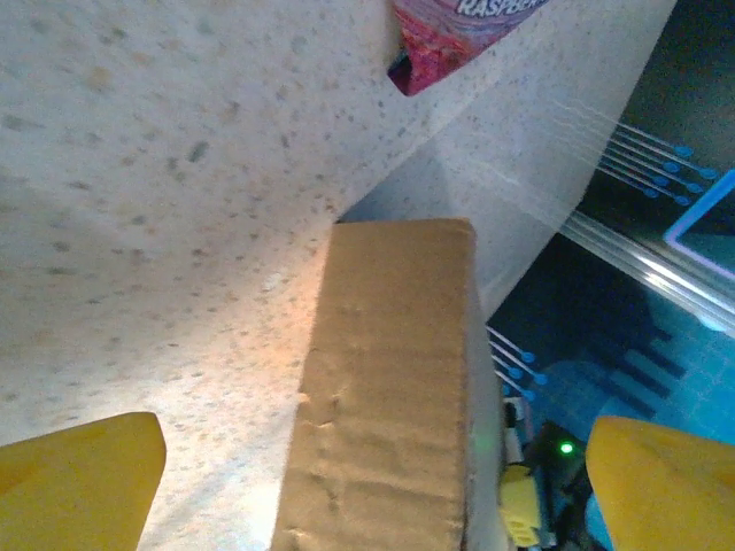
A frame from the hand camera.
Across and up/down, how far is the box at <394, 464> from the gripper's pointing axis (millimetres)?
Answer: It's 6 millimetres right and 24 millimetres down in the gripper's frame.
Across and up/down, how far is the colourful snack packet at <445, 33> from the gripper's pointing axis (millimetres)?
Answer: It's 18 millimetres right and 76 millimetres up.
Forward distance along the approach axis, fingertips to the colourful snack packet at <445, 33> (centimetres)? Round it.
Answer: 6 centimetres from the fingertips.
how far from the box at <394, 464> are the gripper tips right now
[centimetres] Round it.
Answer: That's about 3 centimetres.
